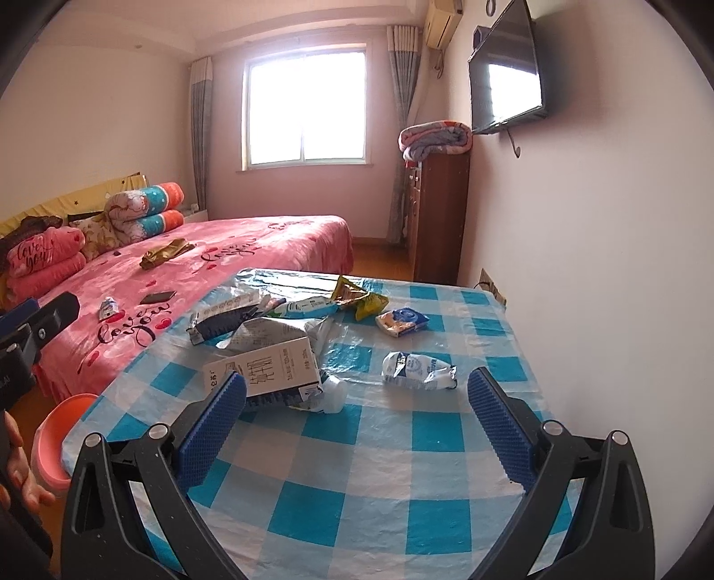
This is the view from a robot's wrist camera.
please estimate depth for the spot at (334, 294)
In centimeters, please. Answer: 50.5 cm
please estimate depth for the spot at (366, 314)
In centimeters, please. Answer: 46.3 cm
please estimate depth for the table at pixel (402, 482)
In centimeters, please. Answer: 20.9 cm
